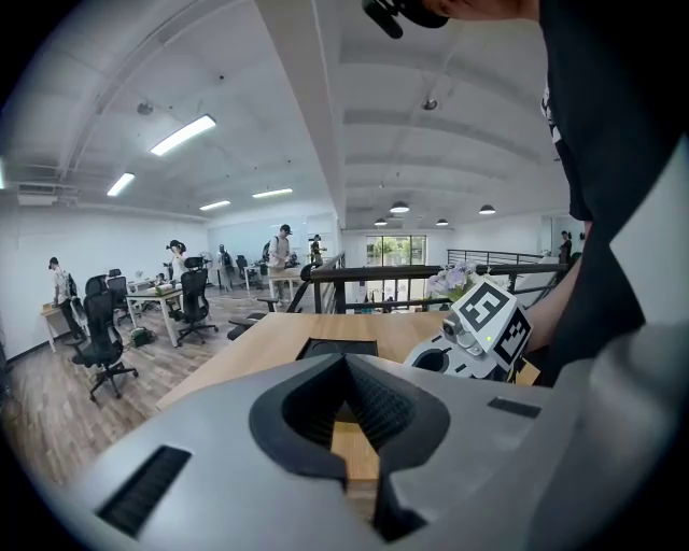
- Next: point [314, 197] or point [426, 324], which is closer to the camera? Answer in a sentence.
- Point [426, 324] sits closer.
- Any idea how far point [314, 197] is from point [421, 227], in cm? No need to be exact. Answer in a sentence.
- They're about 456 cm apart.
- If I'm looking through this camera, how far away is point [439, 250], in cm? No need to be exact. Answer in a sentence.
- It's 653 cm away.
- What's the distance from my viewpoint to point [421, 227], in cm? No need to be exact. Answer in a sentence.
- Its depth is about 650 cm.
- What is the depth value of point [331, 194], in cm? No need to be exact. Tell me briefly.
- 290 cm, roughly.
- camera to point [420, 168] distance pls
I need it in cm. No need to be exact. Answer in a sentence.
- Point [420, 168] sits about 410 cm away.
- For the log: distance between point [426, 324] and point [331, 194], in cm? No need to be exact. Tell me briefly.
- ~287 cm
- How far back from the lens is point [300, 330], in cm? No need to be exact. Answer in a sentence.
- Its depth is about 78 cm.
